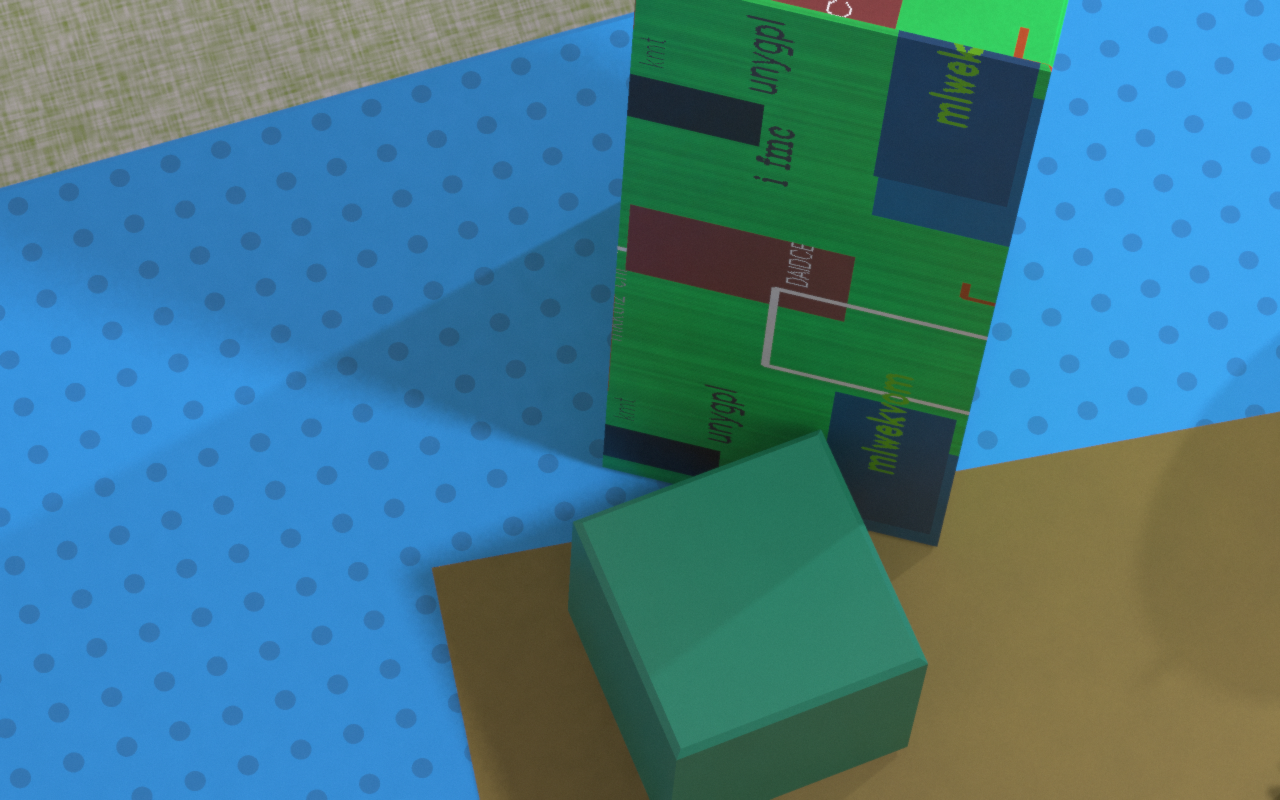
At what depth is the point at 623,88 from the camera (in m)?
1.094

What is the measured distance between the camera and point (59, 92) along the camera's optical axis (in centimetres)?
188.4

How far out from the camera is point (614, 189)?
1085mm

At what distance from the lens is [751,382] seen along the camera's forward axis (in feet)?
3.285

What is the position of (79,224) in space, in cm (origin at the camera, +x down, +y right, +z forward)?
(-3.6, -11.6, 107.8)

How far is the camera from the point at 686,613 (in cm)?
99.3

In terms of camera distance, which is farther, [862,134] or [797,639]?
[797,639]

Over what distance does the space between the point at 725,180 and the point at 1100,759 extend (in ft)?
0.590

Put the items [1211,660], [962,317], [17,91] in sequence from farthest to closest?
[17,91]
[1211,660]
[962,317]

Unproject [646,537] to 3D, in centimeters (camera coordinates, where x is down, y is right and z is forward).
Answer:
(2.6, 0.1, 99.9)

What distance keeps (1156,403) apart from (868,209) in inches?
6.68

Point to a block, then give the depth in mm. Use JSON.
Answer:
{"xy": [745, 628], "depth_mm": 993}

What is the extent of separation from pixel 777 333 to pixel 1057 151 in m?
0.136

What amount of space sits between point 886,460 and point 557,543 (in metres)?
0.075

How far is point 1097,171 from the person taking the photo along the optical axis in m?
1.090

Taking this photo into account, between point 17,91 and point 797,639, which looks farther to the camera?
point 17,91

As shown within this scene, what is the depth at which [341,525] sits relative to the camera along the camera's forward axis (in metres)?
1.054

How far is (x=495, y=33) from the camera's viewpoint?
1.898 meters
